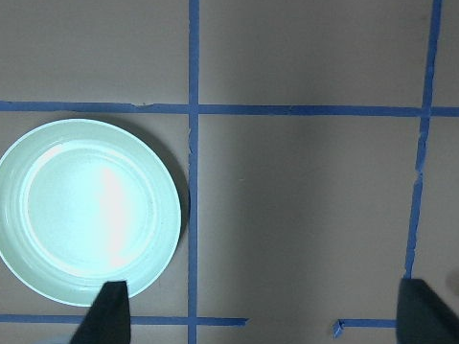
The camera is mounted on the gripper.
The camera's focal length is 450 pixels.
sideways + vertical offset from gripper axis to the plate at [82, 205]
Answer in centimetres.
It's 17.5 centimetres to the left and 4.8 centimetres down in the gripper's frame.
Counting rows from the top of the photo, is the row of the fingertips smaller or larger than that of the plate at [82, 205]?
The row number is larger for the fingertips.
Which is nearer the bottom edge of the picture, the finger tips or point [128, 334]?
Point [128, 334] is closer to the bottom edge than the finger tips.
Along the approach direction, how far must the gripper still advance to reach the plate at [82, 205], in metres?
0.309 metres along the approach axis.
